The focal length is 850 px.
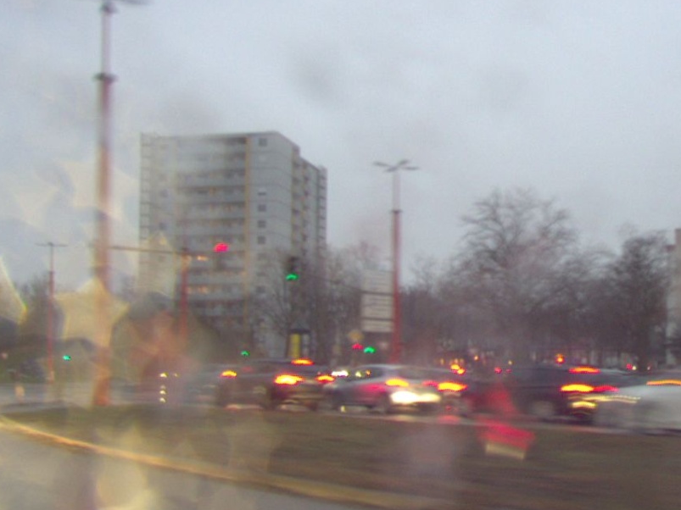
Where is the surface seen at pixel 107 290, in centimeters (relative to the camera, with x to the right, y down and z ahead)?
(-702, 111, 2767)

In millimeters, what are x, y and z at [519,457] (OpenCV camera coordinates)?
(2695, 2950, 12339)

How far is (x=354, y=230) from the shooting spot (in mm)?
43486

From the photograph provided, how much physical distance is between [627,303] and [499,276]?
66.6ft

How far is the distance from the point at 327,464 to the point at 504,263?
59.4 m

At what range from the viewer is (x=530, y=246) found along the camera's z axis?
66602 mm

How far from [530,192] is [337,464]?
5906 centimetres

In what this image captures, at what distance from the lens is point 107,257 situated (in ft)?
91.1

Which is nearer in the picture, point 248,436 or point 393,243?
point 248,436

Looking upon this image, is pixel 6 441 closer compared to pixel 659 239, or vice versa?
pixel 6 441

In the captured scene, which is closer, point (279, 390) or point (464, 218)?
point (279, 390)

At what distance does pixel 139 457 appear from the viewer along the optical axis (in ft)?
40.5

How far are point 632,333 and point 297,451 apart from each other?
46997mm

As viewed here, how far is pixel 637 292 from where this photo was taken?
48467mm

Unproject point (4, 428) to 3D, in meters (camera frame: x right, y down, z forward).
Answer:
(-7.33, 3.79, 19.99)

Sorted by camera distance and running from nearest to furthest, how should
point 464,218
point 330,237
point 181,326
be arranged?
1. point 330,237
2. point 181,326
3. point 464,218

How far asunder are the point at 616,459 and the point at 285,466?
4.69 metres

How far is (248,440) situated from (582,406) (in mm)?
8937

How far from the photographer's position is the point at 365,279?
43372 millimetres

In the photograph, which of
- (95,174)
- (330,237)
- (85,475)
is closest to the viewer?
(85,475)

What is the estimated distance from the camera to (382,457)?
12.5 metres

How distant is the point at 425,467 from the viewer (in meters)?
10.6

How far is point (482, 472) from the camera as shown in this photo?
10.2m
